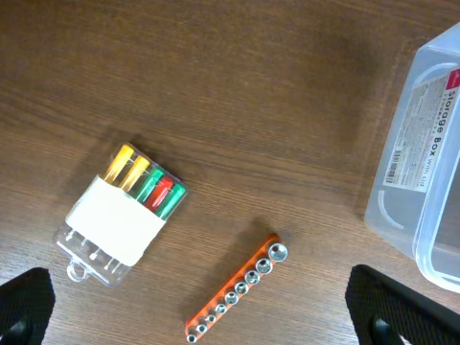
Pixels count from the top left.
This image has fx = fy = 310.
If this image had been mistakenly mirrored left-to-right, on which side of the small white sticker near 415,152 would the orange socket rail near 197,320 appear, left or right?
Right.
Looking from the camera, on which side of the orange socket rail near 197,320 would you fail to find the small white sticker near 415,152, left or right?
Left.
